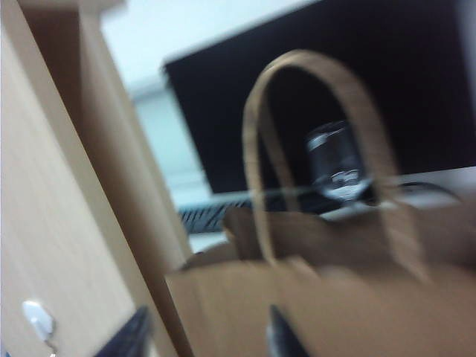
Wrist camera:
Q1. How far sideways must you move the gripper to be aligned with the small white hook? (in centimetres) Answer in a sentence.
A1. The lateral move that lines the hand up with the small white hook is 15.9 centimeters to the left.

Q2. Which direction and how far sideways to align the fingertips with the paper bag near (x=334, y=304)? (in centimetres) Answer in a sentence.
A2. The TCP must translate sideways to align with the paper bag, by 5.8 centimeters to the right.

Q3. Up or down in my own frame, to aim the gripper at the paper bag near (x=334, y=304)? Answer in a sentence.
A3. In the gripper frame, pointing straight at the paper bag near (x=334, y=304) requires the gripper to move down.

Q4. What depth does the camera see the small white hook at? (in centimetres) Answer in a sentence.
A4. Judging by eye, the small white hook is 27.2 centimeters from the camera.

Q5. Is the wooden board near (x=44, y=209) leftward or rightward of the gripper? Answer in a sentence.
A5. Aligning the TCP with the wooden board requires a shift to the left.

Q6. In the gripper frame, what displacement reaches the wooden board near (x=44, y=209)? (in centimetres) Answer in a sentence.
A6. Measured from the fingertips in the gripper frame, the wooden board near (x=44, y=209) lies 11.8 centimeters to the left, 4.7 centimeters down and 10.8 centimeters forward.

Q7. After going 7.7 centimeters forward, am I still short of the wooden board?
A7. Yes.

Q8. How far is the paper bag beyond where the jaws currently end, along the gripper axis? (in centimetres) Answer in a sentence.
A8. In the gripper's forward direction, the gap from the tips to the paper bag measures 6.2 centimeters.

